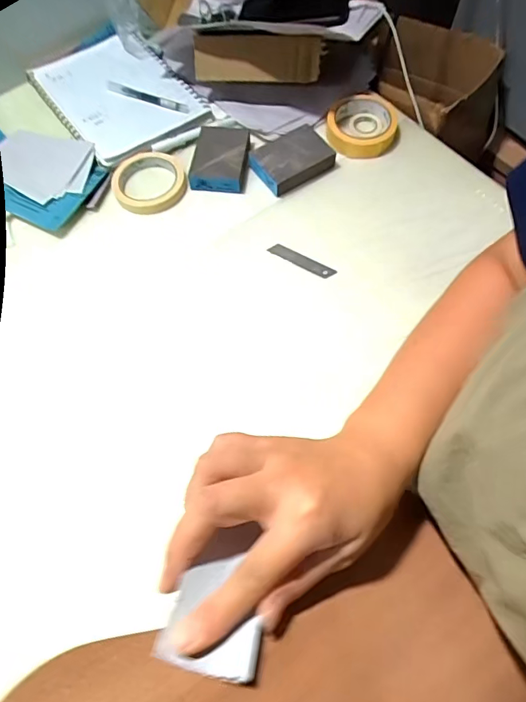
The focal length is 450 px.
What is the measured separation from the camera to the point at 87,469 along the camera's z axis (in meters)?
0.58

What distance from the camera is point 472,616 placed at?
26.1 centimetres

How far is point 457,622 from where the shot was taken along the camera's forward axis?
255mm

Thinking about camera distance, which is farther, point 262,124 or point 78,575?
point 262,124

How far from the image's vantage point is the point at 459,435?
0.22 meters

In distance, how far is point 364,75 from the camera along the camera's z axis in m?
0.65

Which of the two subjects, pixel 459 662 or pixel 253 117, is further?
pixel 253 117

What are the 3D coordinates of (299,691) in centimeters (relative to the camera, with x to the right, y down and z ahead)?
(1.6, 15.0, 19.6)

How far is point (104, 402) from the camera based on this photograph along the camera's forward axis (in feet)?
1.95

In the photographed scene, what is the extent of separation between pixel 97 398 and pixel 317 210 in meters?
0.39

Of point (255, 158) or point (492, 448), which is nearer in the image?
point (492, 448)

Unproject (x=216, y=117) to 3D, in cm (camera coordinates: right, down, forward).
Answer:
(-6.9, -35.0, 66.9)

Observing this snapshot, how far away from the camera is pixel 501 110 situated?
732 millimetres

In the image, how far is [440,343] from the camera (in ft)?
1.00

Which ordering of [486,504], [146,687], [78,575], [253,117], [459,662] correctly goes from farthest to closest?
[253,117], [78,575], [459,662], [486,504], [146,687]

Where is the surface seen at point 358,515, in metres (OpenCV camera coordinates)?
(0.049, 0.084, 0.227)

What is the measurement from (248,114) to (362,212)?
24.0 centimetres

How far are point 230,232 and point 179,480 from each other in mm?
329

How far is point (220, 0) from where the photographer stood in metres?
0.71

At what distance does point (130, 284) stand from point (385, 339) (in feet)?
1.12

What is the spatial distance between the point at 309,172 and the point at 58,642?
2.082 feet

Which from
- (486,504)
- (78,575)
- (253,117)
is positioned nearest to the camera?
(486,504)

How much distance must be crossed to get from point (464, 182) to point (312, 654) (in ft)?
1.94
